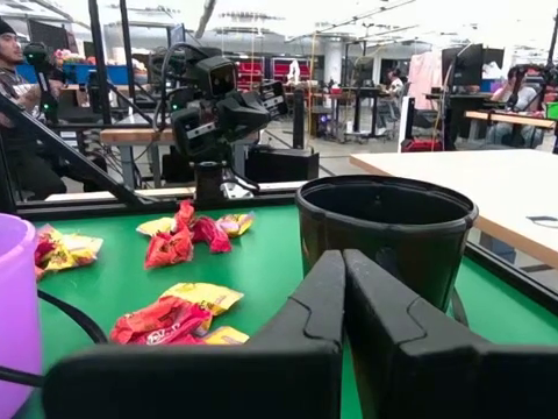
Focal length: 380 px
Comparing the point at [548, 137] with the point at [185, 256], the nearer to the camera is the point at [185, 256].
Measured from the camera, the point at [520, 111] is 3063 mm away.
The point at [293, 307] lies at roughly 72 mm from the camera.
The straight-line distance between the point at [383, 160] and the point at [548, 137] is 3127 mm.
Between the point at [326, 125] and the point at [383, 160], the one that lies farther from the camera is the point at [326, 125].
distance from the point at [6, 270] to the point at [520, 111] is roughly 3696 mm
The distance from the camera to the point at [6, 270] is 246 mm.
